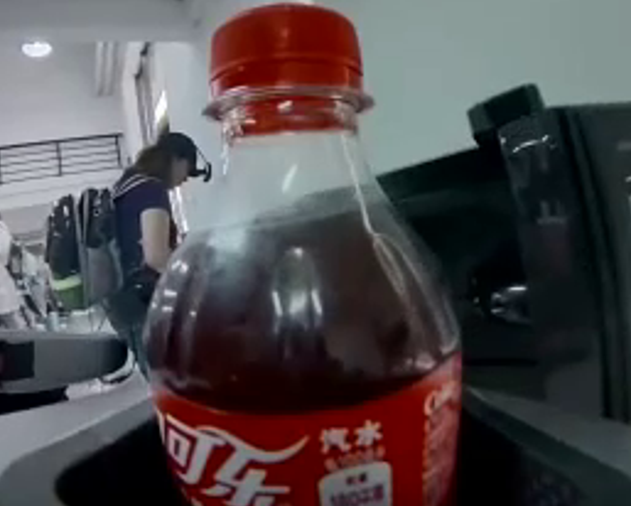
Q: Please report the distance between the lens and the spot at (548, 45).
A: around 32.1 in
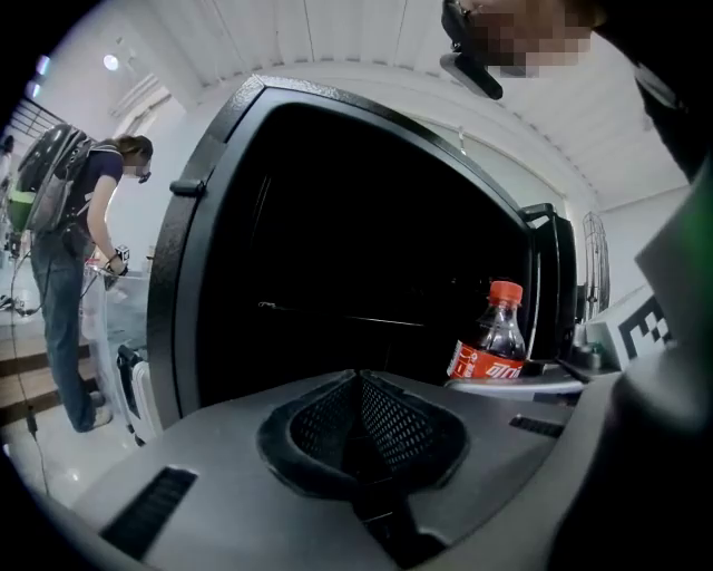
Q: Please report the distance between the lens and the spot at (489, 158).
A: around 44.0 in
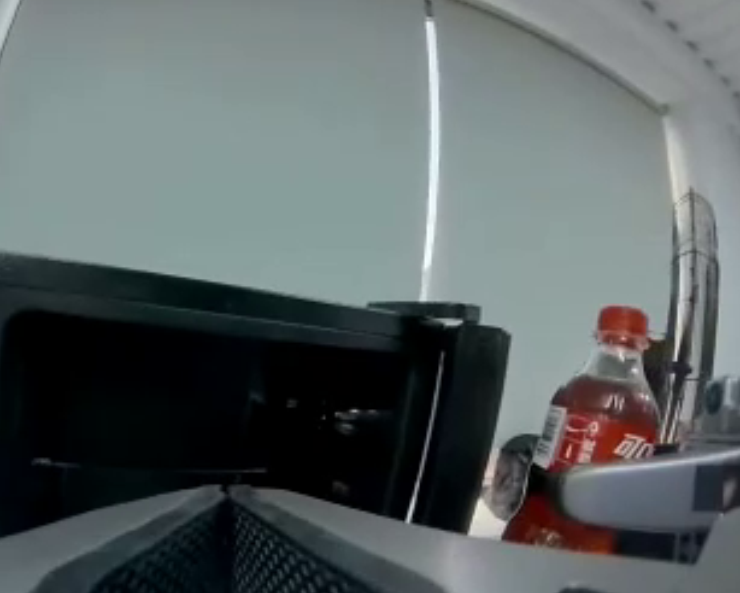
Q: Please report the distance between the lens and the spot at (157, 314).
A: around 7.5 in
